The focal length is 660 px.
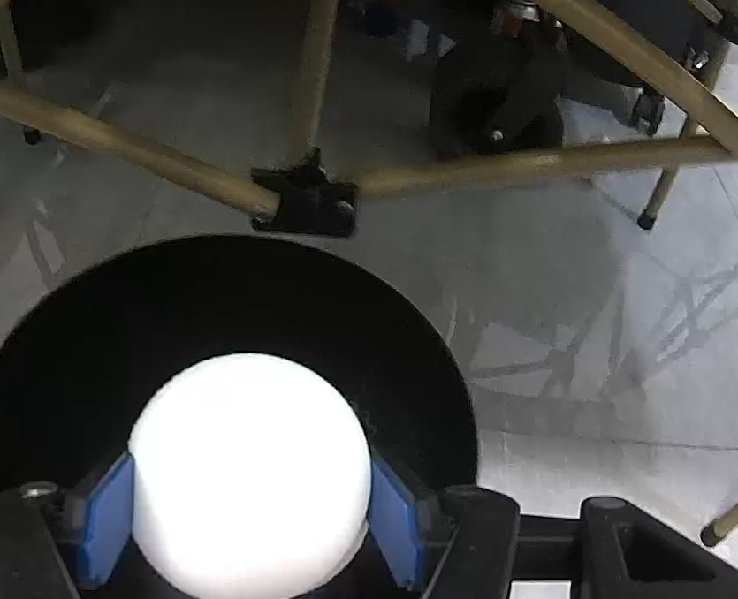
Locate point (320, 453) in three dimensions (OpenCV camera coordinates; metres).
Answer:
(-0.009, 0.029, 0.123)

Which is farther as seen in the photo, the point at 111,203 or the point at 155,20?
the point at 155,20

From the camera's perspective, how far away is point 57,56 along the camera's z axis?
0.908m

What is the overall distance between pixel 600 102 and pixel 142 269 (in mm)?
903

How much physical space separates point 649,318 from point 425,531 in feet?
2.230

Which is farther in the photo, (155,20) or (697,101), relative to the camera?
(155,20)

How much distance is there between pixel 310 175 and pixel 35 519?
0.737 feet

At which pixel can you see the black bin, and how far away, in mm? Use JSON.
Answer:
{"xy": [219, 305], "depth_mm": 346}

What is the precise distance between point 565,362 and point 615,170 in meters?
0.409

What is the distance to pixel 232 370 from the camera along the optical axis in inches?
5.13

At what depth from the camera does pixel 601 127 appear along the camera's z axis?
0.945 metres

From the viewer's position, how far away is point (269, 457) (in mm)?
119

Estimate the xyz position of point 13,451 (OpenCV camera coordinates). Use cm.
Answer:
(-16.0, 7.1, 26.4)

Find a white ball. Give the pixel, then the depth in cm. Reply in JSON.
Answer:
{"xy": [251, 480], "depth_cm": 11.7}

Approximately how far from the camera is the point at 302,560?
0.118 meters

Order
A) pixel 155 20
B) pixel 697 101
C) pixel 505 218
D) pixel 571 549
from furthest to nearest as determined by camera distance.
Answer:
1. pixel 155 20
2. pixel 505 218
3. pixel 697 101
4. pixel 571 549

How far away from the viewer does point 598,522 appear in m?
0.087

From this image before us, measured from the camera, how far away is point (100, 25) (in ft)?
3.228

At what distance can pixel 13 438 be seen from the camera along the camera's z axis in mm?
265
